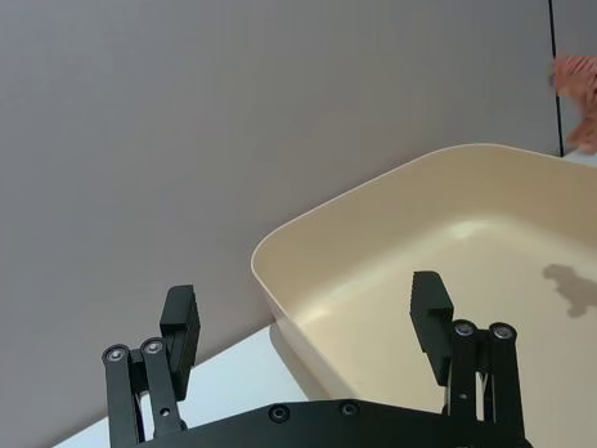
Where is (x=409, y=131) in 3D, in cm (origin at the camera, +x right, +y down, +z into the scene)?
(10.1, -8.4, 46.3)

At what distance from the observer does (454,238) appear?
1.556 ft

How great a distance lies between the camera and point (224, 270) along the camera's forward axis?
0.407m

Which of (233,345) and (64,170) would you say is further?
(233,345)

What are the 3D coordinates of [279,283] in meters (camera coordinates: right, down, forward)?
(-0.015, 0.047, 0.409)

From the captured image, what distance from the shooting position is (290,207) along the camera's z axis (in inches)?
16.62

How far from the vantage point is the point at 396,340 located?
38.3cm

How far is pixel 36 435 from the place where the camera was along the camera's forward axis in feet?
1.199

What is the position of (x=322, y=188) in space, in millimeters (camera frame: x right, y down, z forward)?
(20, -30, 433)

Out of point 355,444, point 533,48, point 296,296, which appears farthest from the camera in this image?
point 533,48

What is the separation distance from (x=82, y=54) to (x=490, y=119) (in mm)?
388

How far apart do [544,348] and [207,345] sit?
0.815ft

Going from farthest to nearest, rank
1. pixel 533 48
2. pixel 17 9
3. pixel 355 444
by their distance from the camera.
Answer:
pixel 533 48, pixel 17 9, pixel 355 444

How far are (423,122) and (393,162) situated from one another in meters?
0.048

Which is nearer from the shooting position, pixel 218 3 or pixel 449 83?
pixel 218 3

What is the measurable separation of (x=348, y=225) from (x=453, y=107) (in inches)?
6.27

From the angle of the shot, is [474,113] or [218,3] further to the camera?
[474,113]

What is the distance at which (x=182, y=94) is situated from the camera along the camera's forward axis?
0.346m

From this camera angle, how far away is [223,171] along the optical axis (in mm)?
381

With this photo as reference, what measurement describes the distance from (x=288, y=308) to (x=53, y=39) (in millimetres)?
258

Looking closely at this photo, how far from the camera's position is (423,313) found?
0.561ft

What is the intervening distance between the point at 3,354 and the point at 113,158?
0.151 meters

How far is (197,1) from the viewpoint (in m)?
0.332
